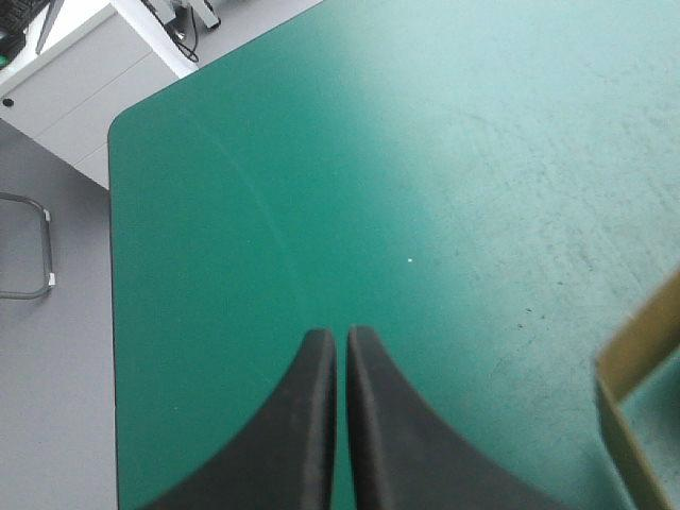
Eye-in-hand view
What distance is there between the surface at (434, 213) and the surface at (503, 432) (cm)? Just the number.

14.8

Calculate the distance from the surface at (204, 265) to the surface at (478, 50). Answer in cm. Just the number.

27.8

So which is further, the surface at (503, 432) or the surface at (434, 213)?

surface at (434, 213)

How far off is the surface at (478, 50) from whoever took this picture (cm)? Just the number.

42.0

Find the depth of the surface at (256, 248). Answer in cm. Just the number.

41.2

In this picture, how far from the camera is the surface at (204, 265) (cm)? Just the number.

42.2

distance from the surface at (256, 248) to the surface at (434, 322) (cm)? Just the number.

15.1

